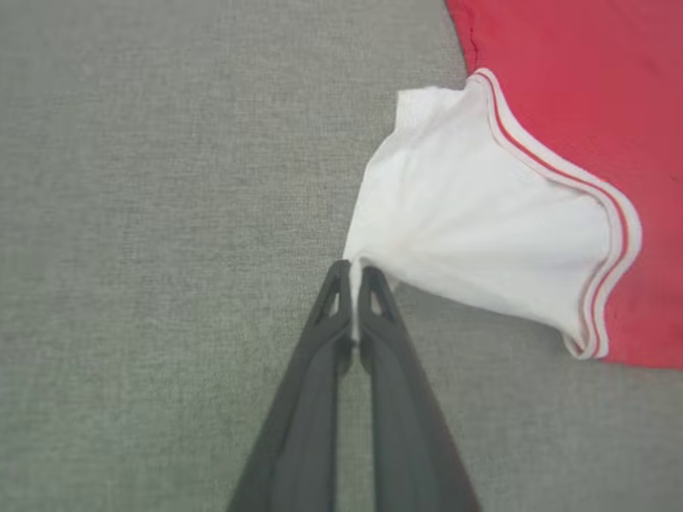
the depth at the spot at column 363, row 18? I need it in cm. 20.9cm
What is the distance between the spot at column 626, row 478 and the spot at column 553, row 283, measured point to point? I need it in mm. 84mm
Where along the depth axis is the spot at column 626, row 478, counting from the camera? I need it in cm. 13.0cm
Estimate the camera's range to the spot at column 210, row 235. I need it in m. 0.150m
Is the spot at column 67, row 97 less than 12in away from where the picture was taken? yes
